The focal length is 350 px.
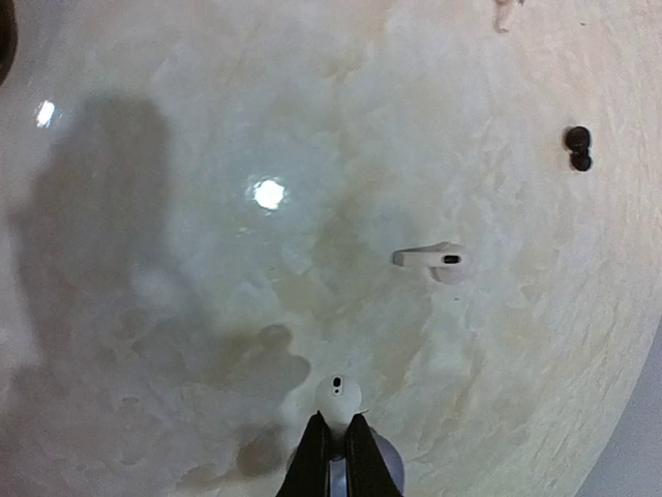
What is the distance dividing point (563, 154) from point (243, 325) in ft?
0.624

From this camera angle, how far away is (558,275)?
18.5 cm

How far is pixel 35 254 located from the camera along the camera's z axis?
88 millimetres

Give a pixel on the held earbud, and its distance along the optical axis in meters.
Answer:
(337, 395), 0.095 meters

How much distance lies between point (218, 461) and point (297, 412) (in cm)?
4.1

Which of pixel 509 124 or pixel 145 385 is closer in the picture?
pixel 145 385

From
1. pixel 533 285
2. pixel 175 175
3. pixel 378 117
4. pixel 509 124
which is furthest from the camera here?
pixel 533 285

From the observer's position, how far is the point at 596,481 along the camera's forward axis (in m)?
0.324

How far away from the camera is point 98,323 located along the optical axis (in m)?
0.100

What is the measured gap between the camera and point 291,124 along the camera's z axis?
0.371 feet

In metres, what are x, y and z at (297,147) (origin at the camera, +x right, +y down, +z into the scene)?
(-0.012, -0.033, 0.115)

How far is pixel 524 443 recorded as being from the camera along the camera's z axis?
214mm

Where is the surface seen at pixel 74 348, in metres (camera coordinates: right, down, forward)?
(-0.090, 0.035, 0.097)

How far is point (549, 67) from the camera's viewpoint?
0.157 meters

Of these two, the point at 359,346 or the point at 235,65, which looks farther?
the point at 359,346

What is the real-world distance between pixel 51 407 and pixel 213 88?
0.132 metres

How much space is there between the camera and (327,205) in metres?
0.123

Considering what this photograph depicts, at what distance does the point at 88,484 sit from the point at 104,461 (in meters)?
0.020
